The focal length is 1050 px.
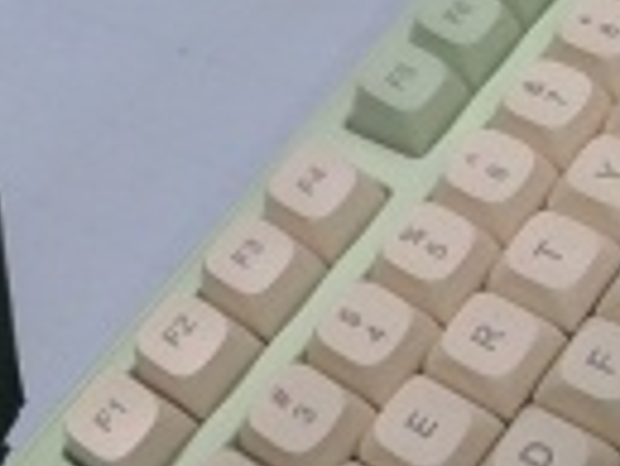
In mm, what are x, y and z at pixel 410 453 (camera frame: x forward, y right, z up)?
(163, 16, -35)

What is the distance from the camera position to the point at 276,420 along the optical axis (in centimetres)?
17.1

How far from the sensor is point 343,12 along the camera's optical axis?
28.8 cm

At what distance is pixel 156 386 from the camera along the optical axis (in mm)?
184

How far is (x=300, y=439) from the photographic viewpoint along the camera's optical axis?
0.551 feet

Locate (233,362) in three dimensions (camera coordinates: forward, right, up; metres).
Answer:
(0.184, -0.014, -0.023)

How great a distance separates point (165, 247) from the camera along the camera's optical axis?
0.256 meters

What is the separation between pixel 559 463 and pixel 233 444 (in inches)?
2.18

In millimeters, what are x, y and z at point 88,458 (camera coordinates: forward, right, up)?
(179, -38, -39)

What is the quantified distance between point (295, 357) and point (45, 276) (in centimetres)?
10.3

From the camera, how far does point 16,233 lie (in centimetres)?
27.7

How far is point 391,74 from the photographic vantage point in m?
0.207

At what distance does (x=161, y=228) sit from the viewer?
260mm

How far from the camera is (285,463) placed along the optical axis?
0.168 meters
